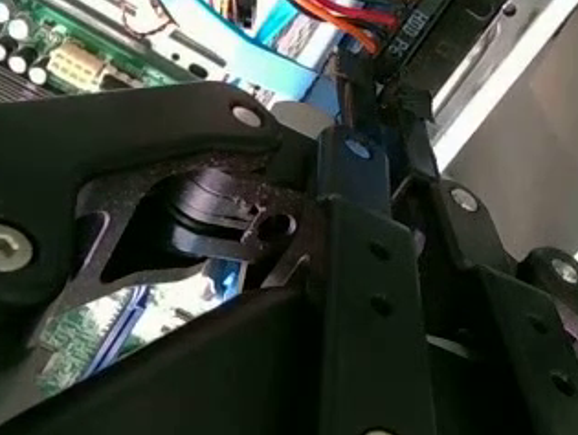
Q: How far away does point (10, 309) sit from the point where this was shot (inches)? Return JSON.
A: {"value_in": 2.7}
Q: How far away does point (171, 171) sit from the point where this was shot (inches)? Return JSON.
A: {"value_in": 3.9}
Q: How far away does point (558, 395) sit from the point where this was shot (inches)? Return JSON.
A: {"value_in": 3.3}
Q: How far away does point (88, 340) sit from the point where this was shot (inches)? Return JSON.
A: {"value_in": 16.1}
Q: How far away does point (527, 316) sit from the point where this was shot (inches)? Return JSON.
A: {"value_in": 3.7}
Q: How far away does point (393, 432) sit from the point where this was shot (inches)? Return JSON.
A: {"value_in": 2.7}
